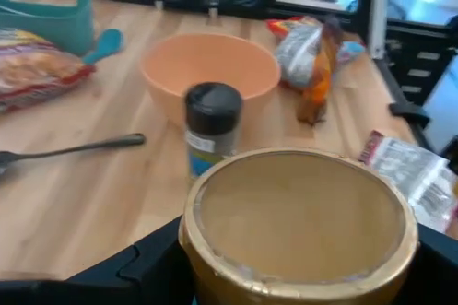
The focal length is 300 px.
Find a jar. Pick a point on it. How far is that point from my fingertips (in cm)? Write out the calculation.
Where the fingertips would meet: pixel (290, 221), depth ≈ 11.0 cm
Jar: pixel (212, 98), depth ≈ 22.5 cm
Forward = object depth − fingertip depth = 22.5 − 11.0 = 11.5 cm
Right of the fingertips ≈ -4.8 cm
Down from the fingertips ≈ -7.3 cm
Total distance = √(forward² + right² + down²) = √(11.5² + (-4.8)² + (-7.3)²) = 14.4 cm
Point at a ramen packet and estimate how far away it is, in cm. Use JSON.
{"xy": [22, 72], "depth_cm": 32.4}
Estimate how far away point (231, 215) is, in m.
0.09
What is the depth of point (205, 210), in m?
0.08
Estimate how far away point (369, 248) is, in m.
0.08
